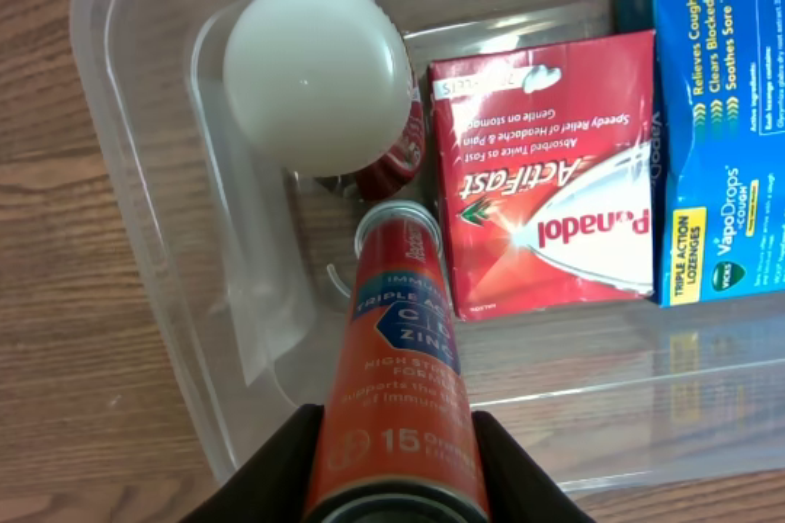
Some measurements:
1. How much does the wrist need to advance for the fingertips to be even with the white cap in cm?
0.6 centimeters
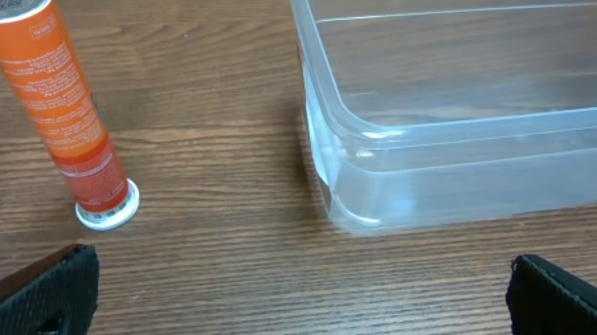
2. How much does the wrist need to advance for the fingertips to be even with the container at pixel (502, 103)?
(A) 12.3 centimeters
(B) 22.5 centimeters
B
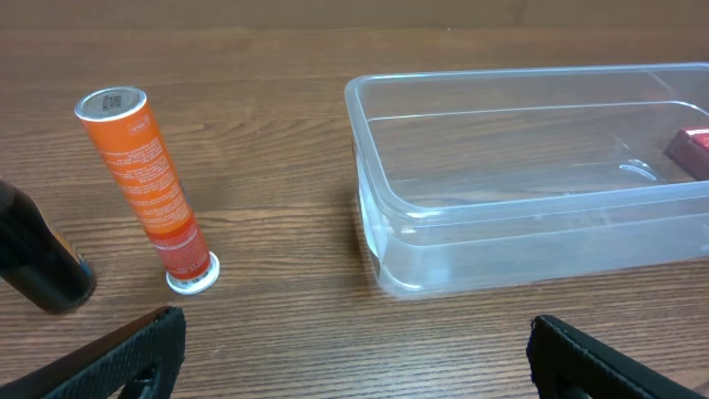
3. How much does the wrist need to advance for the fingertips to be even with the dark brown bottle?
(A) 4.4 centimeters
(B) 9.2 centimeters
B
